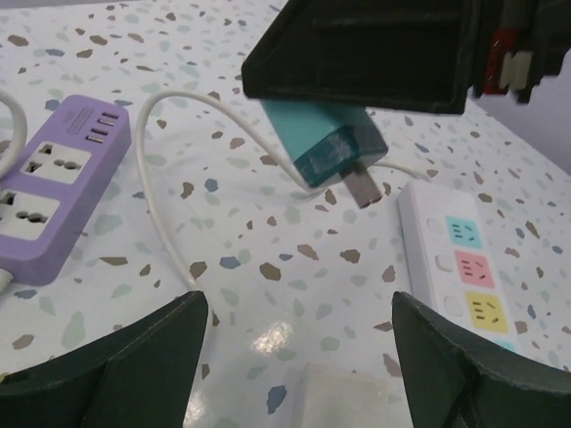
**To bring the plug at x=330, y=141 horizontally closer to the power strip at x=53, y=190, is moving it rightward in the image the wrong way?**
Yes

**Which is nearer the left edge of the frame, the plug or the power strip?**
The power strip

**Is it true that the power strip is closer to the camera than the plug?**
No

